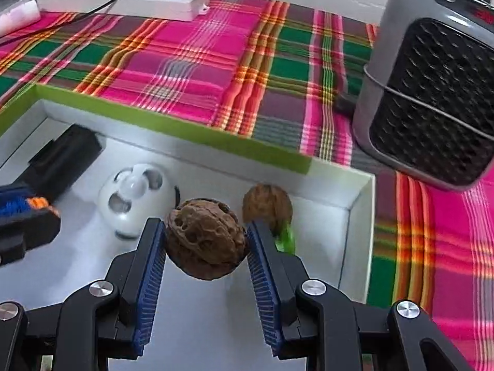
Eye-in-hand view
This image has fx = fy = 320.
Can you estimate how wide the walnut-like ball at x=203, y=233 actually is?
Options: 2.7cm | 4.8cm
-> 2.7cm
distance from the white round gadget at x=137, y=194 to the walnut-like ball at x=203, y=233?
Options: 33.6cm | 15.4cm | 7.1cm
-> 7.1cm
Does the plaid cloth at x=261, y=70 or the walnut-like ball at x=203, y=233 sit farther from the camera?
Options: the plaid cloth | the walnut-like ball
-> the plaid cloth
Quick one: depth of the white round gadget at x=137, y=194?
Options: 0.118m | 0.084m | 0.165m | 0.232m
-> 0.165m
